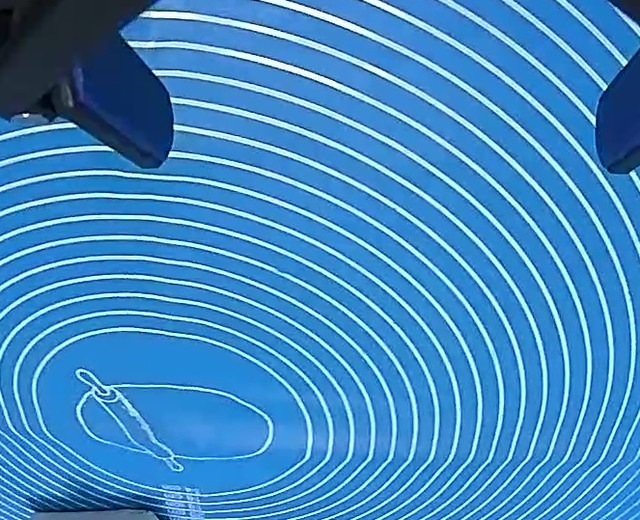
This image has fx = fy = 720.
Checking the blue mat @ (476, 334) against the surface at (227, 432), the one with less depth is the blue mat @ (476, 334).
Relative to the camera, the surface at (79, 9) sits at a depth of 0.074 m.
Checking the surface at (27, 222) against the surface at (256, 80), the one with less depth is the surface at (256, 80).
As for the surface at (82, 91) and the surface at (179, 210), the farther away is the surface at (179, 210).
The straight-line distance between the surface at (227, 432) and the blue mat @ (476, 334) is 0.130 m.
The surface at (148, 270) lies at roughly 0.265 m from the camera.
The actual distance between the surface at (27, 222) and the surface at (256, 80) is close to 0.105 m.
